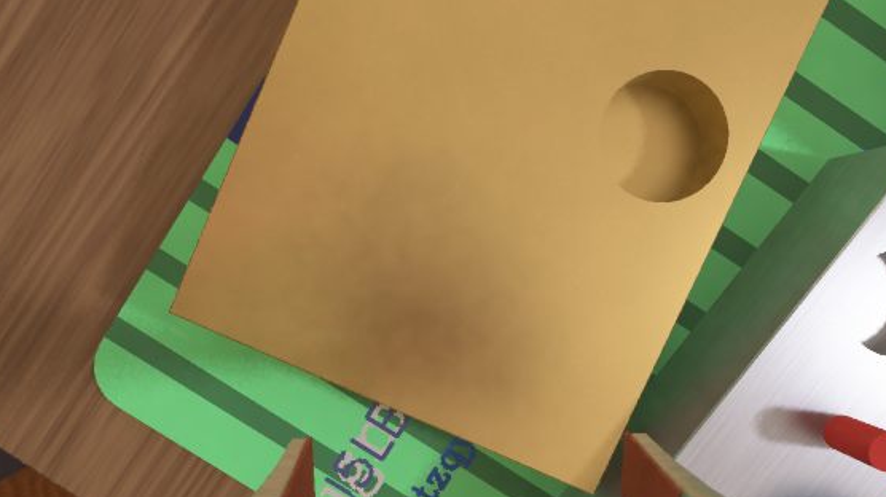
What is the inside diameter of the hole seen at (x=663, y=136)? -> ~3.5cm.
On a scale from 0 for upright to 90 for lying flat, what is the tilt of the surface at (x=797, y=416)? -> ~90 degrees.
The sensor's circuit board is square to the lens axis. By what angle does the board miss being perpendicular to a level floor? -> ~87 degrees.
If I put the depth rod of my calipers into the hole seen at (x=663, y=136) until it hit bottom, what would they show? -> ~1.4cm.
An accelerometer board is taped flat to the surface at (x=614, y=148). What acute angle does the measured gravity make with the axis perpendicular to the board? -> ~0 degrees.
